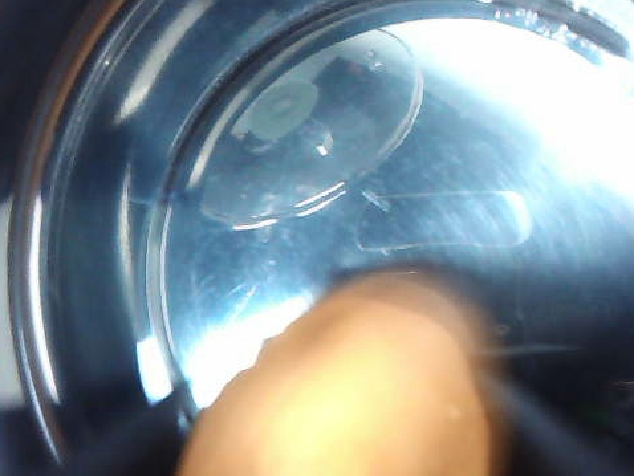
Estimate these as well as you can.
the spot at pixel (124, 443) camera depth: 9.3 centimeters
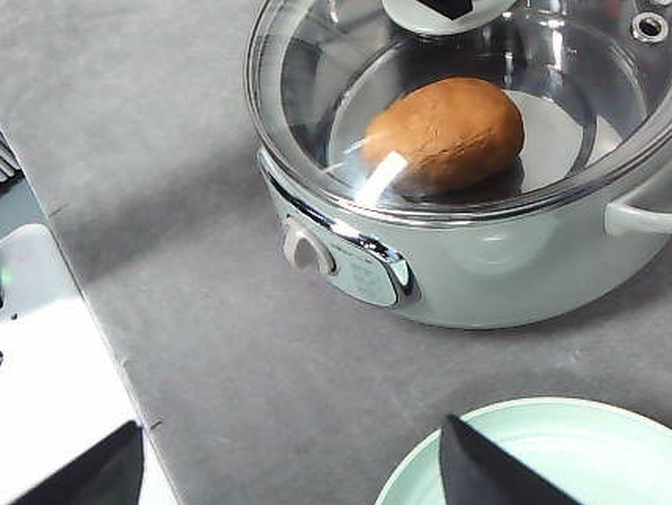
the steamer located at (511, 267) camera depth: 35.3 centimeters
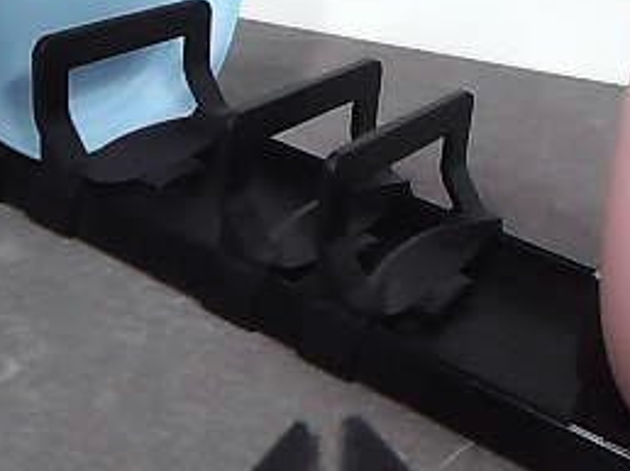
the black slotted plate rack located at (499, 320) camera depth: 43.6 centimeters
